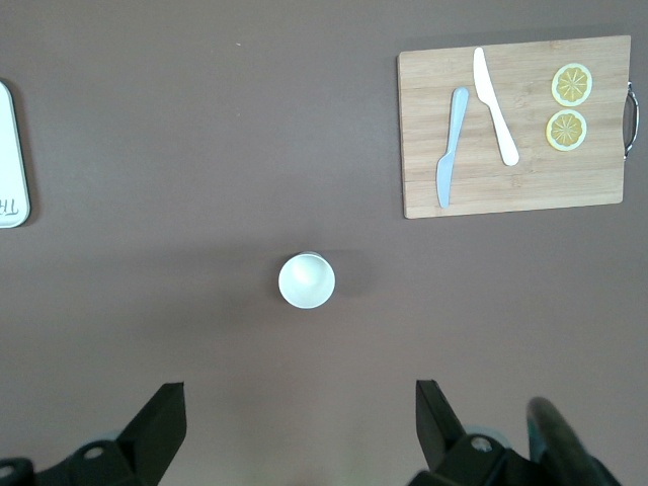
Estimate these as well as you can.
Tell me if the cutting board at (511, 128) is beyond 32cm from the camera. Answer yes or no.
yes

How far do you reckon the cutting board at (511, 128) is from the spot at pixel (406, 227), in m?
0.21m

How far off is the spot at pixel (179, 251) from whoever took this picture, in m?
0.61m

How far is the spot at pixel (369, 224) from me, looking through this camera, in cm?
60cm

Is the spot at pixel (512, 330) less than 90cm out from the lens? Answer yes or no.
yes

